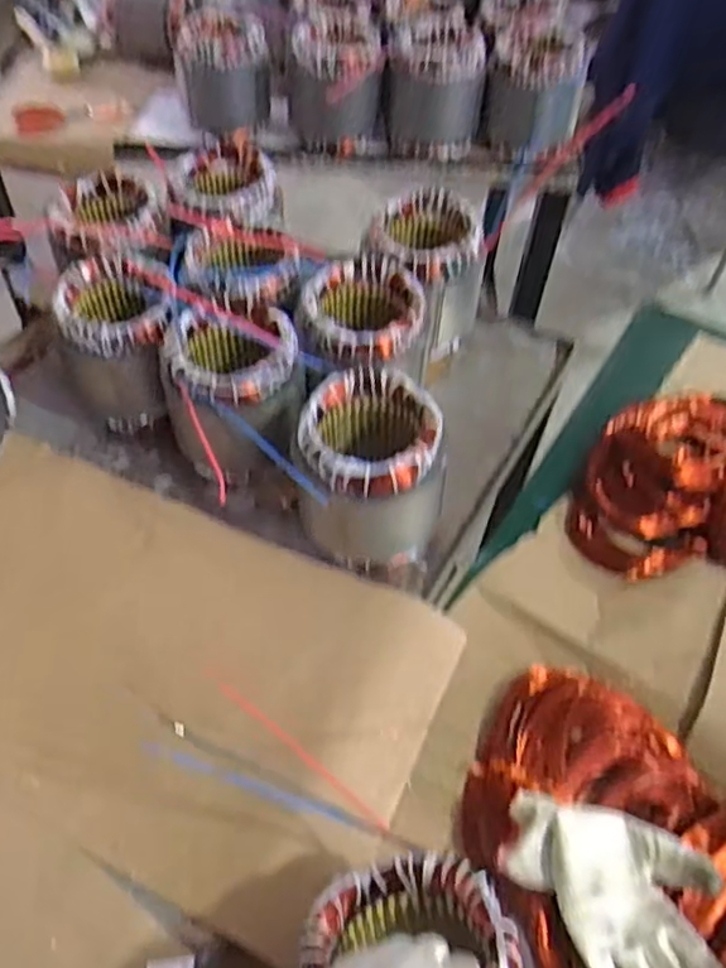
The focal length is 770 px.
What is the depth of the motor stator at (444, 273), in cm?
99.1
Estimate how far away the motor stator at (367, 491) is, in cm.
80.1
